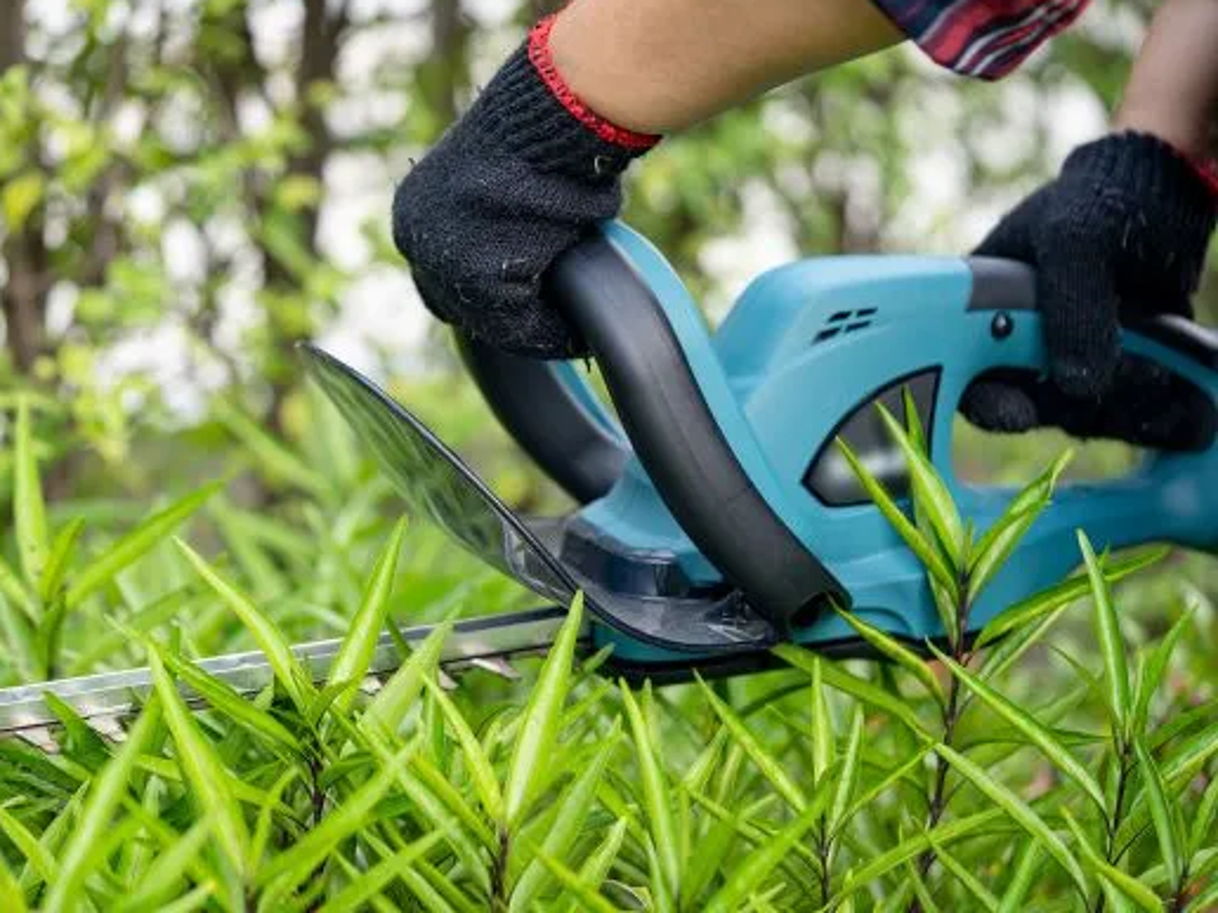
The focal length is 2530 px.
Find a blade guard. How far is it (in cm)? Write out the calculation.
Position in the image: (522, 534)
Opposite edges: (300, 350), (768, 647)
Size in pixels = sqrt((768 - 300)^2 + (647 - 350)^2) = 554 px
Actual size: about 25.2 cm
Distance from the camera = focal length * actual size / size in pixels = 2530 * 25.2 / 554 = 115.1 cm
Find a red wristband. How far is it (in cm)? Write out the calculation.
Position in the image: (572, 100)
Opposite edges: (529, 31), (629, 147)
Size in pixels = sqrt((629 - 529)^2 + (147 - 31)^2) = 153 px
Actual size: about 6.5 cm
Distance from the camera = focal length * actual size / size in pixels = 2530 * 6.5 / 153 = 107.5 cm
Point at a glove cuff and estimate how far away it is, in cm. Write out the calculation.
Position in the image: (553, 116)
Opposite edges: (496, 74), (621, 171)
Size in pixels = sqrt((621 - 496)^2 + (171 - 74)^2) = 158 px
Actual size: about 6.8 cm
Distance from the camera = focal length * actual size / size in pixels = 2530 * 6.8 / 158 = 108.9 cm
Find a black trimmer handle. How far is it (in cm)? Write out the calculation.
Position in the image: (683, 435)
Opposite edges: (570, 251), (796, 619)
Size in pixels = sqrt((796 - 570)^2 + (619 - 251)^2) = 432 px
Actual size: about 19.1 cm
Distance from the camera = focal length * actual size / size in pixels = 2530 * 19.1 / 432 = 111.9 cm
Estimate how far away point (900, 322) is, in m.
1.187
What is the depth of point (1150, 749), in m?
1.035
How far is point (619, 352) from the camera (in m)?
1.107
